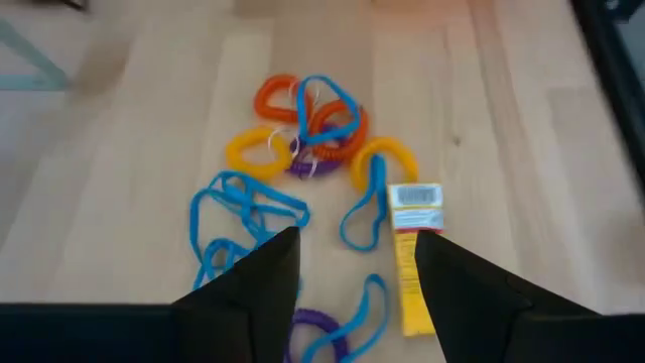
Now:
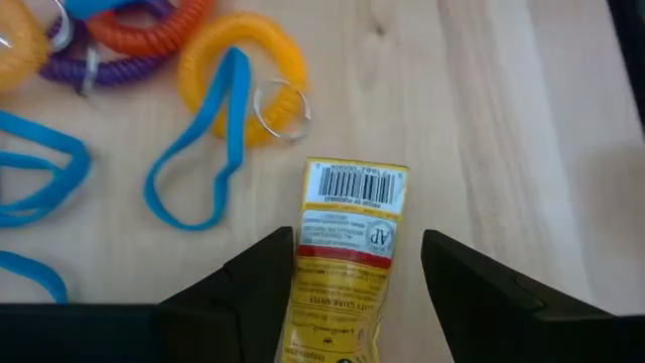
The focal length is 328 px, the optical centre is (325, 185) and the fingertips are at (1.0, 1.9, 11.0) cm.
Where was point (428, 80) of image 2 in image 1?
[487, 169]
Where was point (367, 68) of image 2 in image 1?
[451, 164]
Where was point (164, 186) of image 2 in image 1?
[346, 228]
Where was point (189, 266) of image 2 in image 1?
[360, 271]
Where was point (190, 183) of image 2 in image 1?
[359, 226]
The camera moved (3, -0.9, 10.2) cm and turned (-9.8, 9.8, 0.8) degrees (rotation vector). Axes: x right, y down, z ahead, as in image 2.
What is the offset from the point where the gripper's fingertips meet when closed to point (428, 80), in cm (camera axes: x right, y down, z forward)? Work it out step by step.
In image 1: (487, 169)
Lens distortion: small
With the camera's turn undone = (487, 169) rotated by (9.8, -9.8, -0.8) degrees = (424, 113)
Disparity in y = 113 - 80 = 33 px
Pixels from centre = 113 - 185 = -72 px
Depth = (focal length * move down - pixels from centre * move ahead) / disparity = (328 * (-0.9) - (-72) * 10.2) / 33 = (-295.2 - (-734.4)) / 33 = 439.2 / 33 = 13.3 cm
Right of the camera = (x - centre x) * depth / focal length = (428 - 325) * 13.3 / 328 = 4.2 cm
Down from the camera = (y - centre y) * depth / focal length = (80 - 185) * 13.3 / 328 = -4.3 cm
Offset = (right, down, depth) - fingertips = (4.2, -4.3, 13.3) - (1.0, 1.9, 11.0) = (3.2, -6.2, 2.3) cm
Is that point where the fingertips would close? no
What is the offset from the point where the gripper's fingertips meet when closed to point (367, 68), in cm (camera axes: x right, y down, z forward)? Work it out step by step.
In image 1: (451, 164)
Lens distortion: small
With the camera's turn undone = (451, 164) rotated by (9.8, -9.8, -0.8) degrees = (392, 107)
Disparity in y = 107 - 68 = 39 px
Pixels from centre = 107 - 185 = -78 px
Depth = (focal length * move down - pixels from centre * move ahead) / disparity = (328 * (-0.9) - (-78) * 10.2) / 39 = (-295.2 - (-795.6)) / 39 = 500.4 / 39 = 12.8 cm
Right of the camera = (x - centre x) * depth / focal length = (367 - 325) * 12.8 / 328 = 1.6 cm
Down from the camera = (y - centre y) * depth / focal length = (68 - 185) * 12.8 / 328 = -4.6 cm
Offset = (right, down, depth) - fingertips = (1.6, -4.6, 12.8) - (1.0, 1.9, 11.0) = (0.6, -6.5, 1.8) cm
Is that point where the fingertips would close? no
